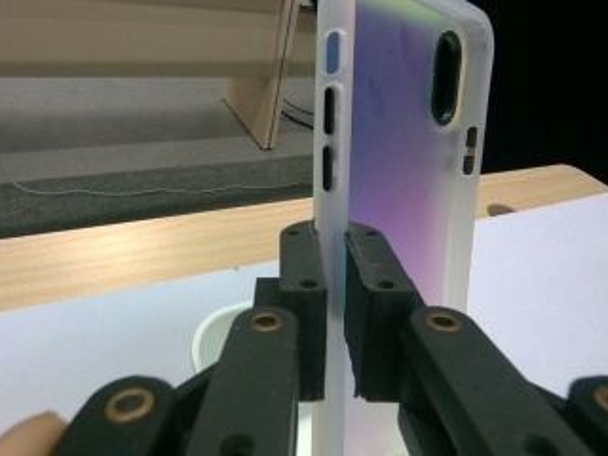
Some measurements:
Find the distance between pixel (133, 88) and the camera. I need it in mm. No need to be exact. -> It's 1971 mm away.
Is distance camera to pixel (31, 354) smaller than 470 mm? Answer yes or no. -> Yes
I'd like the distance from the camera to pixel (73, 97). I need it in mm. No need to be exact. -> Around 1798 mm.
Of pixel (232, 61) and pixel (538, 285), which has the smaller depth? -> Pixel (538, 285), by the look of it.
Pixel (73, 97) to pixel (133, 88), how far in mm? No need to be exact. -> Best guess: 284 mm.
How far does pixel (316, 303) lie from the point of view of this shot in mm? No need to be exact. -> Somewhere near 80 mm.
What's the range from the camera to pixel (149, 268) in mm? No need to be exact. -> 329 mm, roughly.
